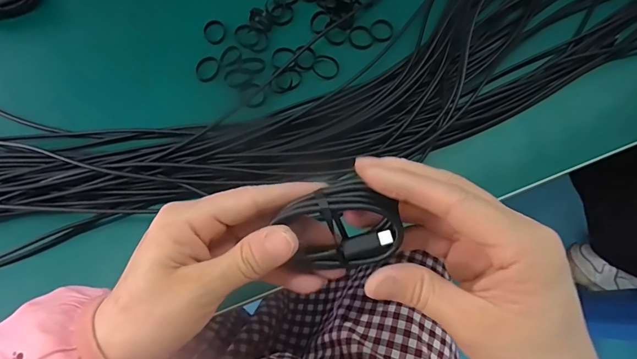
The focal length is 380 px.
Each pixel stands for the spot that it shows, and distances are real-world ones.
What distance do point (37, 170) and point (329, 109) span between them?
25.7cm

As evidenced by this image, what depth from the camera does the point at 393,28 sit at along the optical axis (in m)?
0.398

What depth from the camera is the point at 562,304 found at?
163mm

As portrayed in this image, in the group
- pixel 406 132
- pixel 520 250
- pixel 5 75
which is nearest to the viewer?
pixel 520 250

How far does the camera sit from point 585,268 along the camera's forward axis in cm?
82.3

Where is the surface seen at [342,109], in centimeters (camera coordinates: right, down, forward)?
(2.3, -6.5, 35.5)

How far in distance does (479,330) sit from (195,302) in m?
0.134

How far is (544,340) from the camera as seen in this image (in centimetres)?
16.3

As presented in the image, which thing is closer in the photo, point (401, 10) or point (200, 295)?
point (200, 295)

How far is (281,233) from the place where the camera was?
0.646 feet

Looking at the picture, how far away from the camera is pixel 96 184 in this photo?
0.320 m

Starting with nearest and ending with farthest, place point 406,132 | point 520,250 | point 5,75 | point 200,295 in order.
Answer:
point 520,250 < point 200,295 < point 406,132 < point 5,75

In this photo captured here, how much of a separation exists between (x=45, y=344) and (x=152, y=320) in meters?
0.048

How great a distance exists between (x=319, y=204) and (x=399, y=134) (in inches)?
6.58

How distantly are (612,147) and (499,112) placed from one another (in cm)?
11.4

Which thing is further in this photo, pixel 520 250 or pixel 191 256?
pixel 191 256

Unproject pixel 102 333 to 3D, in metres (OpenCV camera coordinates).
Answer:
(-0.106, 0.075, 0.185)

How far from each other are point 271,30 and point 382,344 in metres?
0.379

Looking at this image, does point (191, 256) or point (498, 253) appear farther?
point (191, 256)

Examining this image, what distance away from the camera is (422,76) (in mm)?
362

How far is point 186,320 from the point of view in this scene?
0.186 meters

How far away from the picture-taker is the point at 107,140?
345mm

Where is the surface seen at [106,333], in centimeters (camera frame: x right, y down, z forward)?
(-10.3, 7.5, 18.4)
